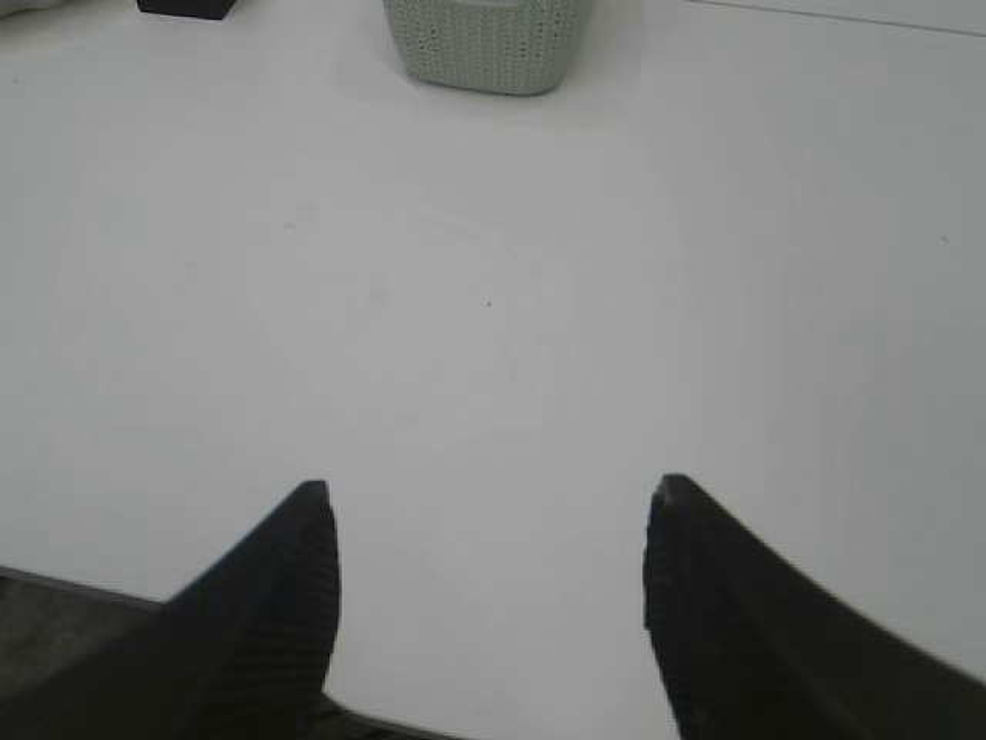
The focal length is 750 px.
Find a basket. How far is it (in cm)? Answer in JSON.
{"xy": [486, 36], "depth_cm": 51.5}
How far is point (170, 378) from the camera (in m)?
0.404
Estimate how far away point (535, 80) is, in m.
0.547
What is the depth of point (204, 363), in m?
0.411
